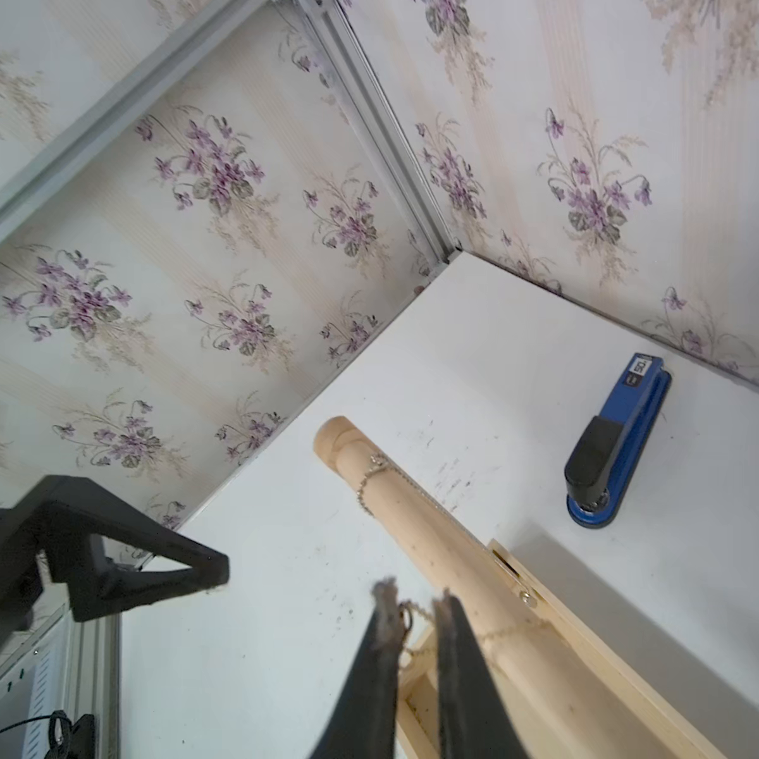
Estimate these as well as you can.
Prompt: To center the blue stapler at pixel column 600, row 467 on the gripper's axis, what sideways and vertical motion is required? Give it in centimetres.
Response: Move 14.7 centimetres to the right and 11.9 centimetres down.

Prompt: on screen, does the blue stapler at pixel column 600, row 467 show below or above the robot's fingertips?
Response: In the picture, the blue stapler at pixel column 600, row 467 is above the robot's fingertips.

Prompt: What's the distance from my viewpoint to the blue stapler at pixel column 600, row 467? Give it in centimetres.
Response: About 33.2 centimetres.

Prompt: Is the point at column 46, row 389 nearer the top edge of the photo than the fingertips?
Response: Yes.

